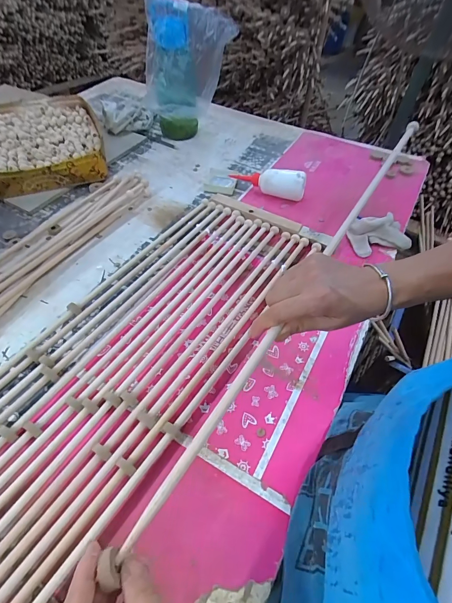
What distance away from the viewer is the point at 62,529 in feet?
1.141

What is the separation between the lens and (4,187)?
679 millimetres

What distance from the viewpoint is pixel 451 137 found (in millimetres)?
1240

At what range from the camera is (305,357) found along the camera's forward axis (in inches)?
19.51

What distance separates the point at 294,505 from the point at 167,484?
177mm

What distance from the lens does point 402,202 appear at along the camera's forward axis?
76.3 centimetres

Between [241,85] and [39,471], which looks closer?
[39,471]

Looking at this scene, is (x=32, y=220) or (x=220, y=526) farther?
(x=32, y=220)

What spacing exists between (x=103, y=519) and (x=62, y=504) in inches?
2.02

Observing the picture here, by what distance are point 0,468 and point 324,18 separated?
1767mm

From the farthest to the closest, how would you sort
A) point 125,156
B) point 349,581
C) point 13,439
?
point 125,156
point 13,439
point 349,581

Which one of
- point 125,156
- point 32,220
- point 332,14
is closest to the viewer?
point 32,220

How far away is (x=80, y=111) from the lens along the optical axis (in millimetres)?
893

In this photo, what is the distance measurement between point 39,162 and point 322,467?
0.843 meters

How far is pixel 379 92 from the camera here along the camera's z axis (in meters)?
1.275

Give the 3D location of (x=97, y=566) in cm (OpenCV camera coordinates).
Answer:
(-9.0, 18.6, 22.8)

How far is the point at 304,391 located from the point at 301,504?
0.468 ft

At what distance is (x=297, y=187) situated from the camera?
707 millimetres

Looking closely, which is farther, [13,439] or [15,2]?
[15,2]

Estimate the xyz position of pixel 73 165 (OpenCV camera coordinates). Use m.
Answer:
(-0.329, -0.292, 0.697)

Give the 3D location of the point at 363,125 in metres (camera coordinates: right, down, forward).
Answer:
(0.597, -0.766, 1.407)

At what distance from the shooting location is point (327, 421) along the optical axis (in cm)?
43.5

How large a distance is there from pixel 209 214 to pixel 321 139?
0.464 meters
